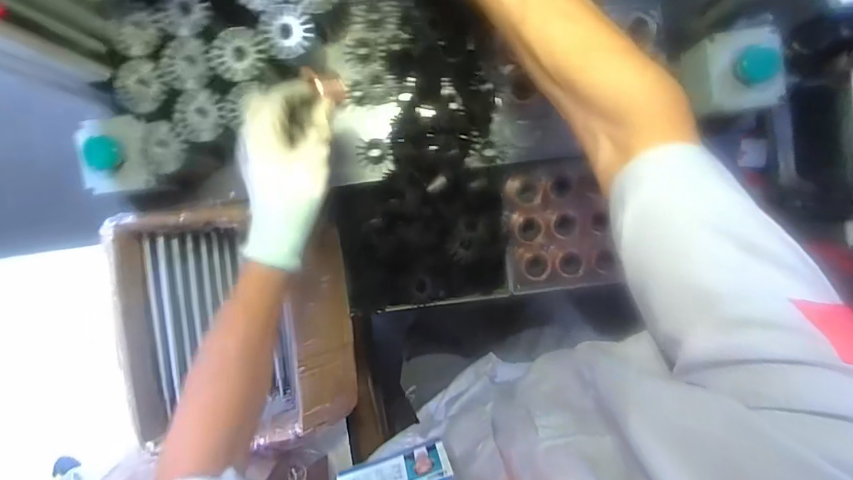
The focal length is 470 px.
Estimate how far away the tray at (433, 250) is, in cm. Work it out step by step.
Endpoints: (343, 254), (505, 233)
True span ≈ 20.2 cm
Span in the image = √((505 − 343)² + (254 − 233)²) = 163 px
Depth = focal length × true span ÷ span in the image = 470 × 20.2 ÷ 163 = 58.2 cm
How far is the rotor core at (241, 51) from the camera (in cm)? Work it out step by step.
Endpoints: (207, 55), (267, 55)
True span ≈ 6.1 cm
Span in the image = 267 − 207 = 60 px
Depth = focal length × true span ÷ span in the image = 470 × 6.1 ÷ 60 = 47.8 cm
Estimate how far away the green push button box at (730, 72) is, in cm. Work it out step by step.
Endpoints: (679, 80), (784, 63)
True span ≈ 11.3 cm
Span in the image = √((784 − 679)² + (80 − 63)²) = 106 px
Depth = focal length × true span ÷ span in the image = 470 × 11.3 ÷ 106 = 50.1 cm
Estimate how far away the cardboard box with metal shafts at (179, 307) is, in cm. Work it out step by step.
Endpoints: (115, 325), (352, 325)
True span ≈ 30.9 cm
Span in the image = 352 − 115 = 237 px
Depth = focal length × true span ÷ span in the image = 470 × 30.9 ÷ 237 = 61.3 cm
